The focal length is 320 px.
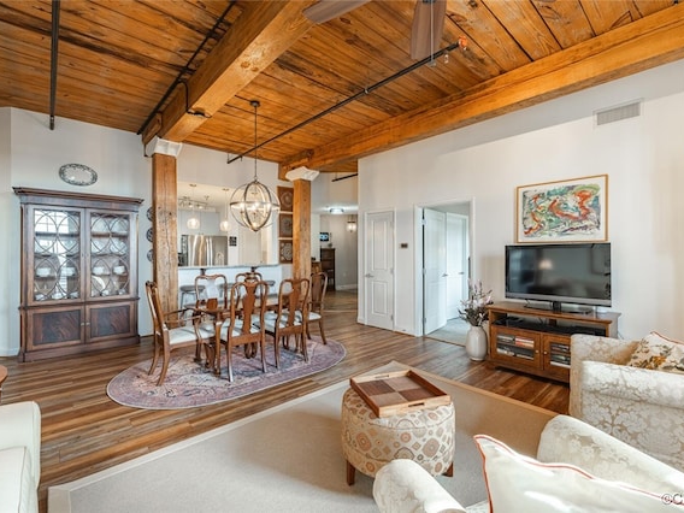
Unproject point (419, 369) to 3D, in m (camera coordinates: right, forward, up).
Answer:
(0.91, 3.75, -1.32)

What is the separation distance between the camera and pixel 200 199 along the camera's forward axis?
28.0 ft

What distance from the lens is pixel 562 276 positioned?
3391mm

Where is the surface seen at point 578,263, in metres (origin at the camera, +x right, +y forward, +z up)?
(2.47, 3.30, -0.07)

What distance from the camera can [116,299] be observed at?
475 cm

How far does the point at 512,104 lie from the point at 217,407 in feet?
13.8

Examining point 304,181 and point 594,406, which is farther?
point 304,181

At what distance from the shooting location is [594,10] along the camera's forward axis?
2.53m

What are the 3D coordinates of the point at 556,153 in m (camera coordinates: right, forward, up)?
(2.50, 3.68, 1.20)

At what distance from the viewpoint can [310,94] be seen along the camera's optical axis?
4.00 metres

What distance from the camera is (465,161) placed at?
4523 mm

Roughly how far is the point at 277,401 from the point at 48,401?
2076 millimetres

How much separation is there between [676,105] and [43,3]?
17.9 ft

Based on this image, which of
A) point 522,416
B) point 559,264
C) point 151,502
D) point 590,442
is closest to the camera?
point 590,442

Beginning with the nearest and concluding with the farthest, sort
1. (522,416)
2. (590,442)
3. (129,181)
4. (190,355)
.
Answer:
(590,442)
(522,416)
(190,355)
(129,181)

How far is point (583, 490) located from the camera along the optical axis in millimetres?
672

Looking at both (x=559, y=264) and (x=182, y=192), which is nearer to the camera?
(x=559, y=264)

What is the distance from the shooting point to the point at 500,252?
164 inches

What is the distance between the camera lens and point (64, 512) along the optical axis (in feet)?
5.67

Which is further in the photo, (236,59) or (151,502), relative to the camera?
(236,59)

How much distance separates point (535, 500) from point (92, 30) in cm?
417

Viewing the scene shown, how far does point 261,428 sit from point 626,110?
4.58 meters

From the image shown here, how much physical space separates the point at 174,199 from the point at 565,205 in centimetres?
543
